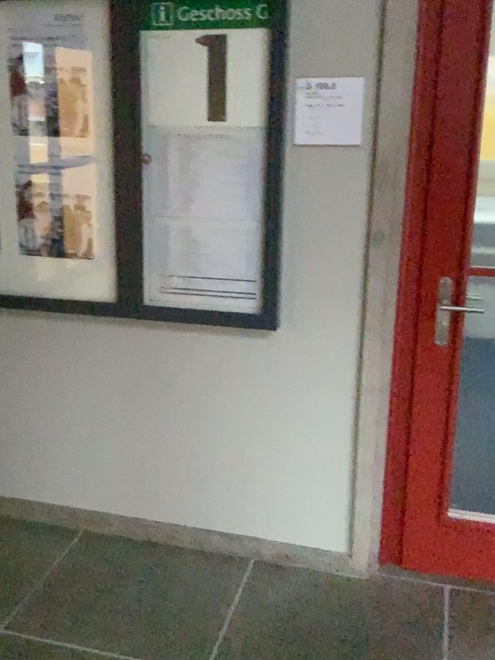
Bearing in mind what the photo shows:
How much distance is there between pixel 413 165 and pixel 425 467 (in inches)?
40.7

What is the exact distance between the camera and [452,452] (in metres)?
2.87

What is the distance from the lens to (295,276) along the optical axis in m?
2.76

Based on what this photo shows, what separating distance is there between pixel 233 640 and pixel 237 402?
0.79m

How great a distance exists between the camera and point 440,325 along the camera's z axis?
2744 mm

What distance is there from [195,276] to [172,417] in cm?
55

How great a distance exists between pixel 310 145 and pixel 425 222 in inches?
17.6

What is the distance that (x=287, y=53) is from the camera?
2.57 metres

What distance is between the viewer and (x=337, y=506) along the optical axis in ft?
9.70

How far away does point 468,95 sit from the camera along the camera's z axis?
2.56 meters

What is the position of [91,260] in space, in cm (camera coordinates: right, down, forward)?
(-56, -25, 292)

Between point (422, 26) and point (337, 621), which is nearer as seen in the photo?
point (422, 26)

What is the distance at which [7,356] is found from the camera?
3116 mm

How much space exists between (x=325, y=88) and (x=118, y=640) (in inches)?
72.4

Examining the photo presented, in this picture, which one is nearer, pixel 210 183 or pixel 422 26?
pixel 422 26

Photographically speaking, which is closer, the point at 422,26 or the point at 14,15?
the point at 422,26

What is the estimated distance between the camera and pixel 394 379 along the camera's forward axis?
2.81 metres

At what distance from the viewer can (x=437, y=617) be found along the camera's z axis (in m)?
2.73

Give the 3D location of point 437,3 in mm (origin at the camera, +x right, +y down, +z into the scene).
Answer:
(576, -993, 2490)

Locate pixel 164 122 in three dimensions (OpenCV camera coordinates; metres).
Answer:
(-0.28, -0.70, 2.73)

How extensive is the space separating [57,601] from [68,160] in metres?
1.50
